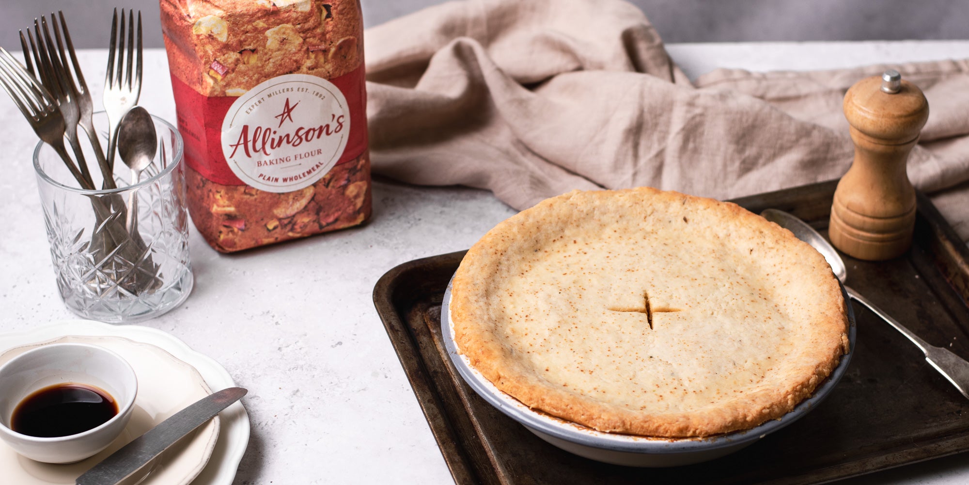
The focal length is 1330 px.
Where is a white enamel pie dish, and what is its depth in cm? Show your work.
Pixel: (630, 443)
Edges: (461, 376), (816, 405)
Apparent size = √((816 - 461)² + (405 - 376)²) = 356 px
True size ≈ 19.7 cm
Distance from the camera = focal length · true size / apparent size = 1330 · 19.7 / 356 = 73.6 cm
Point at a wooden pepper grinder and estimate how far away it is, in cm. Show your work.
Pixel: (879, 169)
Edges: (867, 258), (890, 70)
Apparent size = √((890 - 867)² + (258 - 70)²) = 189 px
True size ≈ 13.2 cm
Distance from the camera = focal length · true size / apparent size = 1330 · 13.2 / 189 = 92.9 cm
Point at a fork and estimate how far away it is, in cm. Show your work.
Pixel: (81, 96)
Edges: (58, 10), (110, 187)
Apparent size = √((110 - 58)² + (187 - 10)²) = 184 px
True size ≈ 12.0 cm
Distance from the camera = focal length · true size / apparent size = 1330 · 12.0 / 184 = 86.7 cm
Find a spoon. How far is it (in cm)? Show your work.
Pixel: (135, 152)
Edges: (132, 232), (138, 105)
Apparent size = √((138 - 132)² + (232 - 105)²) = 127 px
True size ≈ 8.5 cm
Distance from the camera = focal length · true size / apparent size = 1330 · 8.5 / 127 = 89.0 cm
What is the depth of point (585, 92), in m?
1.084
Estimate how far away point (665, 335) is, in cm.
78.9
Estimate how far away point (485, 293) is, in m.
0.814
